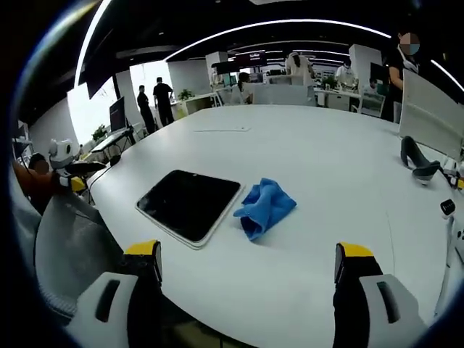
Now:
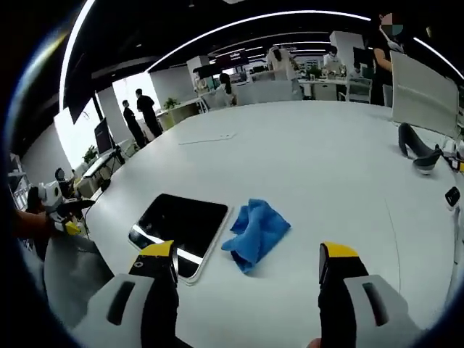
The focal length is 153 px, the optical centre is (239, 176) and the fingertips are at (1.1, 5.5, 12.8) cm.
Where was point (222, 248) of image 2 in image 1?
[234, 214]
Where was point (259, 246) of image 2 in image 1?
[268, 219]
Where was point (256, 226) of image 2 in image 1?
[268, 198]
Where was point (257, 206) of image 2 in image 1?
[268, 185]
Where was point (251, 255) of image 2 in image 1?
[262, 221]
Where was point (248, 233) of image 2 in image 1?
[260, 203]
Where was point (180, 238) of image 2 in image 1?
[190, 208]
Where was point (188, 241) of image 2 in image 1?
[197, 212]
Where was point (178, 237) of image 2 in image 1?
[188, 208]
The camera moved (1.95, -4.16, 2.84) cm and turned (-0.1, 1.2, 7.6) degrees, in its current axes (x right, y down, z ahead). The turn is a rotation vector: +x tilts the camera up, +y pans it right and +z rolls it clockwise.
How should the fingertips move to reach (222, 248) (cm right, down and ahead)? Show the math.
In image 1: (234, 214)
Lens distortion: too large to triangulate
Estimated depth ~ 20.1 cm
Right of the camera ~ -2.5 cm
Down from the camera ~ 10.4 cm
From the fingertips = (right, down, depth) - fingertips = (-2.5, 10.4, 20.1) - (1.1, 5.5, 12.8) = (-3.6, 4.9, 7.3) cm
If I closed now, would that point be between the fingertips? no
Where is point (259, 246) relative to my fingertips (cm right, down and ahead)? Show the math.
In image 1: (268, 219)
Lens distortion: too large to triangulate
Estimated depth ~ 20.6 cm
Right of the camera ~ 3.0 cm
Down from the camera ~ 10.4 cm
From the fingertips = (right, down, depth) - fingertips = (3.0, 10.4, 20.6) - (1.1, 5.5, 12.8) = (1.9, 4.9, 7.8) cm
If I closed now, would that point be between the fingertips? no
